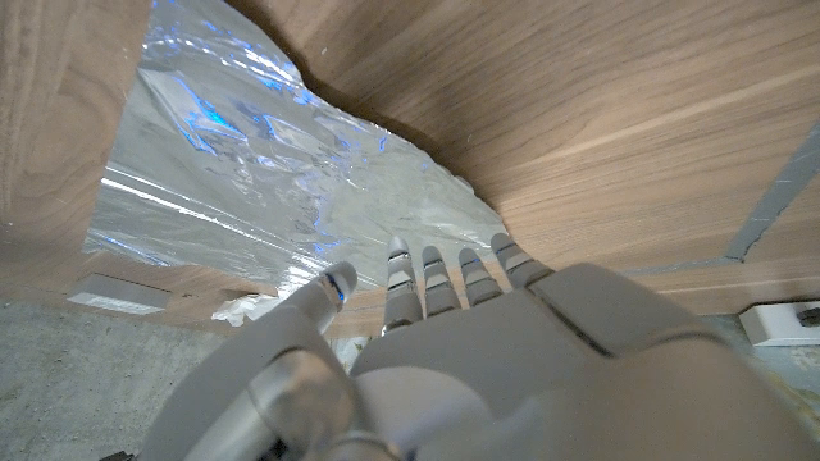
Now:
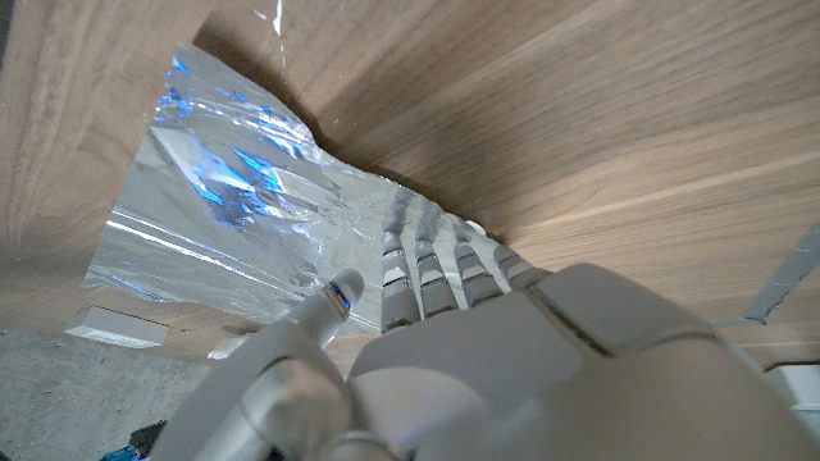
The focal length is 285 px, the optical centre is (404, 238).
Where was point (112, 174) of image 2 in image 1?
[97, 121]
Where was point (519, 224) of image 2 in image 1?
[510, 164]
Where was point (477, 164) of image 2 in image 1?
[467, 97]
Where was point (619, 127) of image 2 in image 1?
[609, 49]
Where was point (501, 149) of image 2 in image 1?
[491, 78]
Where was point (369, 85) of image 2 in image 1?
[355, 6]
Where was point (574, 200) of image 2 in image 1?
[564, 134]
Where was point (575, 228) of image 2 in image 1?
[565, 166]
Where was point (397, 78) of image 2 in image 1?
out of view
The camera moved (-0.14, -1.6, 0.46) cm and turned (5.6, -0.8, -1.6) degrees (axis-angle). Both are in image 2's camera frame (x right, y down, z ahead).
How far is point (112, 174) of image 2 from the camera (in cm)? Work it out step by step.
In image 1: (97, 121)
Lens distortion: small, but non-square pixels can throw off triangulation
Estimated depth ≈ 17.2 cm
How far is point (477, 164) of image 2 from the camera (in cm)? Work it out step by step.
In image 1: (467, 97)
Lens distortion: small, but non-square pixels can throw off triangulation
Estimated depth ≈ 14.5 cm
